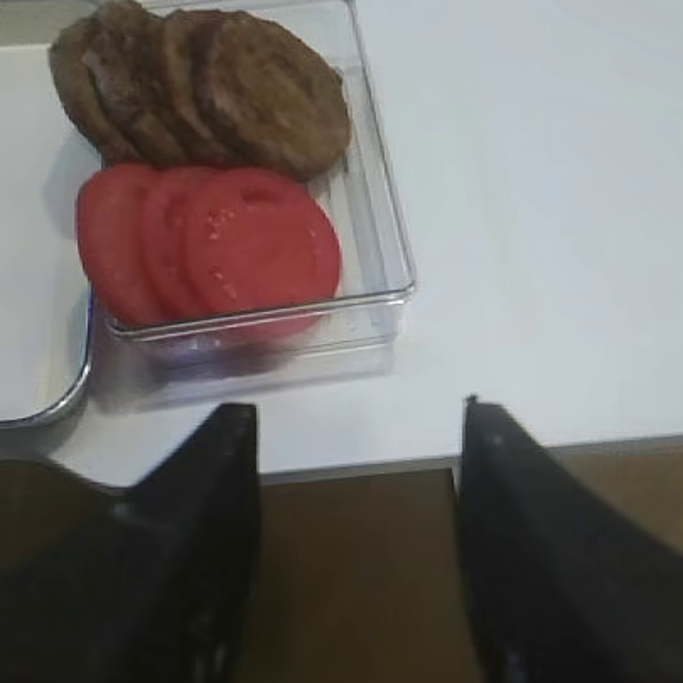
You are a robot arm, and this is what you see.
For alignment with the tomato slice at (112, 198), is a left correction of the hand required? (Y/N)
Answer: Y
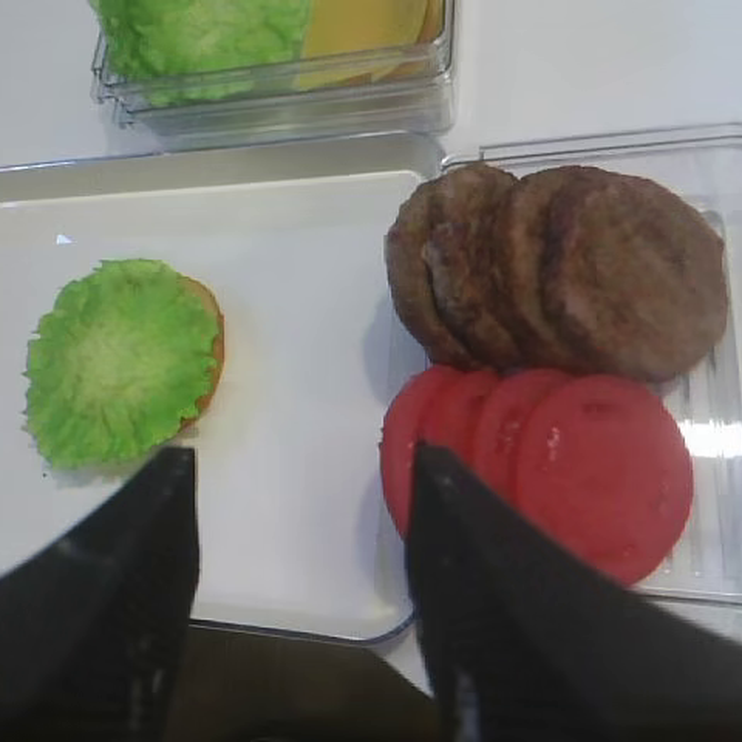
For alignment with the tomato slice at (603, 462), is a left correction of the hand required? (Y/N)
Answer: N
